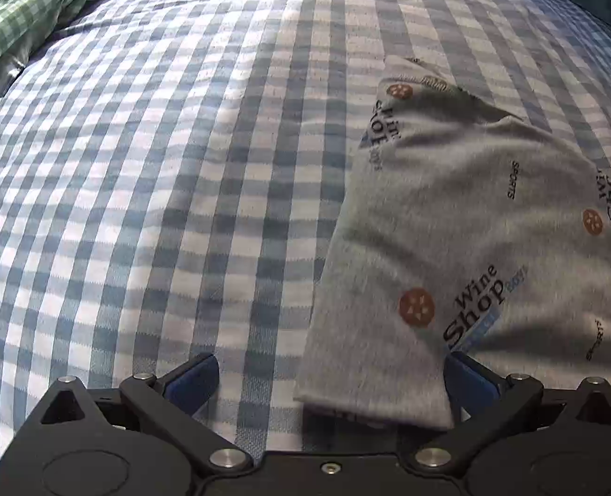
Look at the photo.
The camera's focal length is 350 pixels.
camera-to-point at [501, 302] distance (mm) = 147
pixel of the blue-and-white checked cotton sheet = [215, 147]
